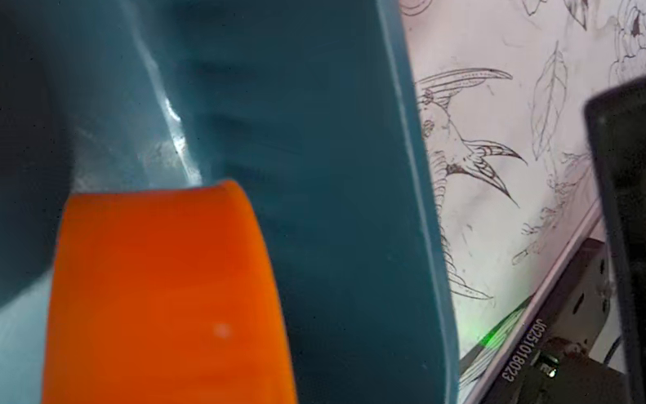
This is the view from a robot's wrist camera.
1. Which sits in front relative to the camera, the surface at 2,402 or the surface at 523,57?
A. the surface at 523,57
B. the surface at 2,402
B
2. how far away is the surface at 126,139 from the camera in this shot
A. 13.1 centimetres
B. 6.5 centimetres
C. 9.2 centimetres
D. 4.5 centimetres
A
3. What's the z-distance of the surface at 454,50 from the camera?
A. 24.7 centimetres
B. 3.6 centimetres
C. 6.8 centimetres
D. 12.9 centimetres
A
4. Checking: how far is the surface at 546,161 from my camera right now?
A. 34.8 centimetres
B. 70.8 centimetres
A
5. What's the as-the-crow-flies distance from the surface at 126,139 to the surface at 454,50?
A. 32.6 centimetres
B. 16.1 centimetres
C. 65.8 centimetres
D. 8.0 centimetres
B
6. Find the distance between the surface at 351,288 and the camera.
A. 14.1 centimetres
B. 3.5 centimetres
C. 7.0 centimetres
A
7. Could you check if the surface at 198,99 is closer to the camera than 33 centimetres?
A. Yes
B. No
A
